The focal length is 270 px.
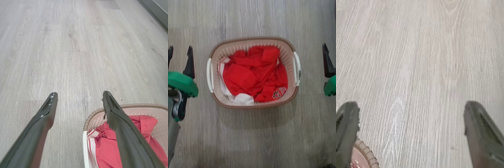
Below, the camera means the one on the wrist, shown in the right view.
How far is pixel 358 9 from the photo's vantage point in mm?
692

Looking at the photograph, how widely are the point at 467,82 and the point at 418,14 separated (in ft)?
0.79

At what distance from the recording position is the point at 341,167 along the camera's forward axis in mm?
89

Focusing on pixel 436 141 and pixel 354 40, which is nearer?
pixel 436 141

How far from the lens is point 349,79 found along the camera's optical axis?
560 millimetres

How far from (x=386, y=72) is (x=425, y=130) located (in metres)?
0.15

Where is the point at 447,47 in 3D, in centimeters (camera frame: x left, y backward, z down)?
(-6.4, -61.3, -8.4)

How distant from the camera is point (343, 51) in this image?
1.987ft

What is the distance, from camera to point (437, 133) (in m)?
0.49

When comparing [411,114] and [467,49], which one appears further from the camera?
[467,49]

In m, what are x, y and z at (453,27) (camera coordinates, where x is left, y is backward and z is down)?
(-0.083, -0.653, -0.141)

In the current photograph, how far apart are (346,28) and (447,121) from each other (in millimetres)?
349

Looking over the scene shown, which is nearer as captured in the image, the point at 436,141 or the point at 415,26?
the point at 436,141

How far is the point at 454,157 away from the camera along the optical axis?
0.47m

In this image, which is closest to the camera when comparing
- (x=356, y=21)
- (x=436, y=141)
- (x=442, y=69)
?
(x=436, y=141)

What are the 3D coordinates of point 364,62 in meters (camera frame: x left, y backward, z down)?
(0.125, -0.588, -0.049)

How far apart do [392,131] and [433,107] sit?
0.302ft

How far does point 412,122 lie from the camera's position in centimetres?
50.4

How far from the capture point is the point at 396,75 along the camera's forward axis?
0.57 metres

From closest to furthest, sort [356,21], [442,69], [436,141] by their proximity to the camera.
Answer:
[436,141]
[442,69]
[356,21]

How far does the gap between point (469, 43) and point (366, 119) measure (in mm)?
293

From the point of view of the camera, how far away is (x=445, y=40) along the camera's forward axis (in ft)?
2.05

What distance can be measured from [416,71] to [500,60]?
18.7 cm
